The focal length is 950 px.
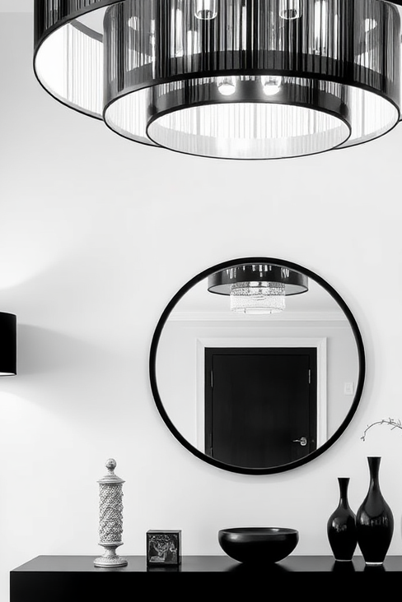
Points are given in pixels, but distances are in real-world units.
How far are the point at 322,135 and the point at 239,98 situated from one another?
0.28 meters

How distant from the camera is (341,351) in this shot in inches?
151

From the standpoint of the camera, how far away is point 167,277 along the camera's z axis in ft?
12.9

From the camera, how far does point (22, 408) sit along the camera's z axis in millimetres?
3887

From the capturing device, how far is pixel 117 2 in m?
1.70

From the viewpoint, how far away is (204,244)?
3927 millimetres

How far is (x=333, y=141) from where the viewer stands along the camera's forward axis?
2134mm

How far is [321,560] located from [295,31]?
2352 mm

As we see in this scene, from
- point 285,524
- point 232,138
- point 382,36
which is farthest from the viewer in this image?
point 285,524

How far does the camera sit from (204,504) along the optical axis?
12.5 ft

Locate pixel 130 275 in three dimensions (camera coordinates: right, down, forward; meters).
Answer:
(-0.29, -0.10, 3.93)

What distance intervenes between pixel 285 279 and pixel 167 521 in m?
1.10

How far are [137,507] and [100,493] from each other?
0.33m

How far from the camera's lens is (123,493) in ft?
12.5

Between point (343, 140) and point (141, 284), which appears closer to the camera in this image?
point (343, 140)

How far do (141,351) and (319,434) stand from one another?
0.80 m

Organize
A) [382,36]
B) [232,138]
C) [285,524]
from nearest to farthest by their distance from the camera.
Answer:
[382,36] < [232,138] < [285,524]

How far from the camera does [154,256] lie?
155 inches

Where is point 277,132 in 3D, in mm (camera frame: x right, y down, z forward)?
(173, -376, 2170)

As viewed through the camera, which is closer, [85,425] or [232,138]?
[232,138]

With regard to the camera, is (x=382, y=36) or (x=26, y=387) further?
(x=26, y=387)

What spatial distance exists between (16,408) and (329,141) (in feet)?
7.15

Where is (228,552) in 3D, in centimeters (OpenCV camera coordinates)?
(10, 93, 344)
